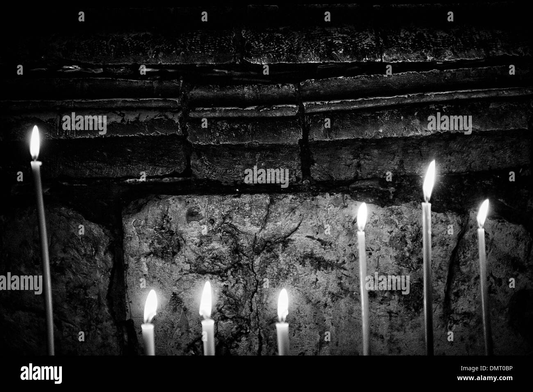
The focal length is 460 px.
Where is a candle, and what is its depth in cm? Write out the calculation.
Position in the image: (42, 237)
Endpoints: (35, 127), (52, 354)
Span in pixels = √((52 − 35)² + (354 − 127)²) = 228 px
Physical span ≈ 21.0 cm
Depth = focal length × physical span ÷ span in pixels = 460 × 21.0 ÷ 228 = 42.4 cm
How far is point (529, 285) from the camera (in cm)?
55.5
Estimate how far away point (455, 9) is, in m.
0.554
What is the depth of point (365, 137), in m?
0.545
